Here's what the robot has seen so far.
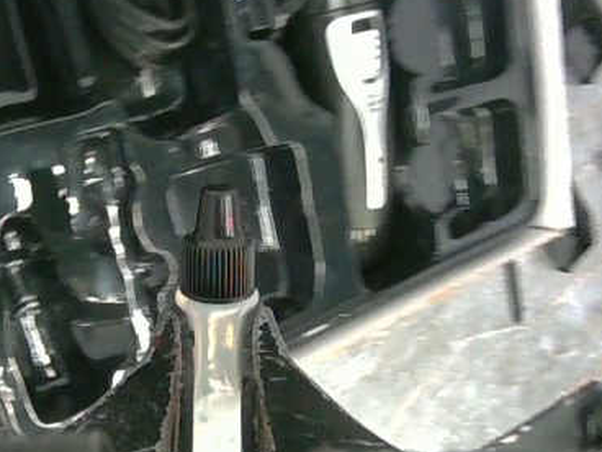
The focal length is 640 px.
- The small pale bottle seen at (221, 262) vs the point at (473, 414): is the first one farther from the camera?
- Nope
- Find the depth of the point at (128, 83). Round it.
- Around 8 inches
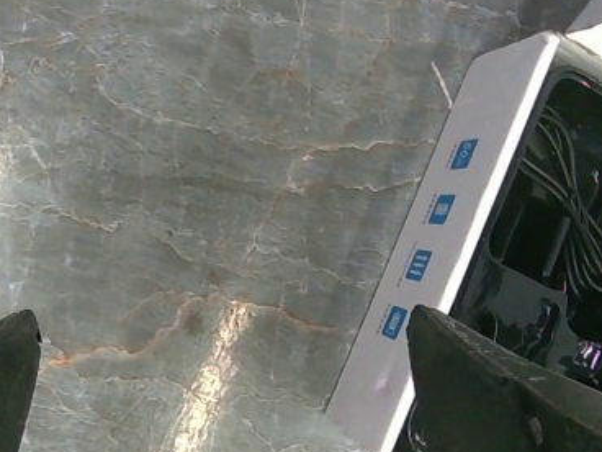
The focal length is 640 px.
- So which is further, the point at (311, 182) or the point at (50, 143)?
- The point at (311, 182)
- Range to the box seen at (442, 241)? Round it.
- Around 12 inches
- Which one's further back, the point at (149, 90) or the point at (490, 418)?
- The point at (149, 90)
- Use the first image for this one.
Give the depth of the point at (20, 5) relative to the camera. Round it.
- Around 8 inches
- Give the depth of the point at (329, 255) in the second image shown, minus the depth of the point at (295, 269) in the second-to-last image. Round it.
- 4 inches
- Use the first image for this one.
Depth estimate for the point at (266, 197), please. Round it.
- Around 9 inches
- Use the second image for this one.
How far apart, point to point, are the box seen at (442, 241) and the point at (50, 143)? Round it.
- Around 7 inches
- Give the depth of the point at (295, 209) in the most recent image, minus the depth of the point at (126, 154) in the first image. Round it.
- 5 inches
